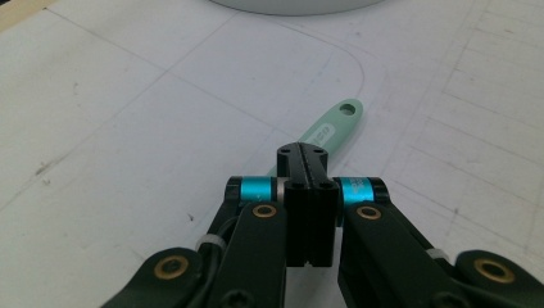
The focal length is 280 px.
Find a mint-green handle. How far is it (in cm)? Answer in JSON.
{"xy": [327, 134], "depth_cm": 11.6}
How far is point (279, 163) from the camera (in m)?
0.093
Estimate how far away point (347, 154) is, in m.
0.118
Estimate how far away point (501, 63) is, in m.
0.143
